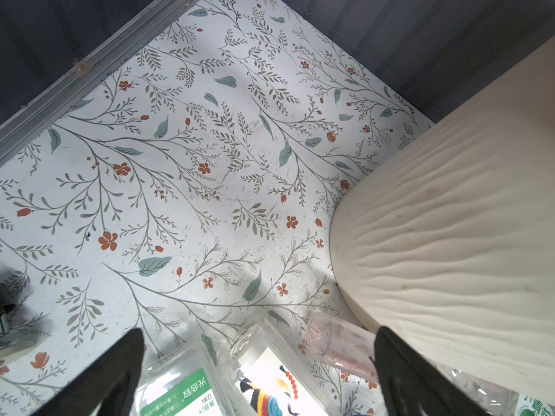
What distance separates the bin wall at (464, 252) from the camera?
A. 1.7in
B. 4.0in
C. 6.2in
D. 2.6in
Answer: C
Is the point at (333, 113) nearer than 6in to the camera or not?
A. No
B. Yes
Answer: A
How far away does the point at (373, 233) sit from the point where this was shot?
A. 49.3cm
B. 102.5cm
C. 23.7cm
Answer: C
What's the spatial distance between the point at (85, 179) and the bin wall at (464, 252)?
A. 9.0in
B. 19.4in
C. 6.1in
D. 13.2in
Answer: D
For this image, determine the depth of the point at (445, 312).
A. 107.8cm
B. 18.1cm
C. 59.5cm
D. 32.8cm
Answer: B
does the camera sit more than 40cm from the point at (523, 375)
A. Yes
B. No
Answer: B
